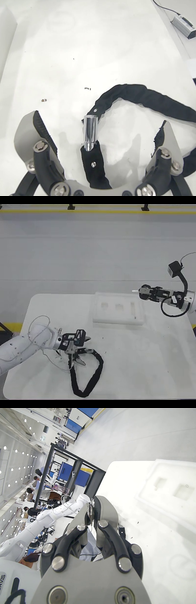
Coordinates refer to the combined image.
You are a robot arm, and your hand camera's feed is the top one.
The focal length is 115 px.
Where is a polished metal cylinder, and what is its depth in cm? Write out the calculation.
Position in the image: (90, 134)
Endpoints: (89, 151), (90, 114)
Apparent size = sqrt((90 - 89)**2 + (151 - 114)**2) = 37 px
Physical size ~ 4.9 cm
Distance from the camera = focal length * physical size / apparent size = 115 * 4.9 / 37 = 15.2 cm
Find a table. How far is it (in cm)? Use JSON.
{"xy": [100, 34], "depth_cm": 25.7}
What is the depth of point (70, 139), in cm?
18.2
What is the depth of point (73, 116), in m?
0.194
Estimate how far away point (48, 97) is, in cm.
20.5
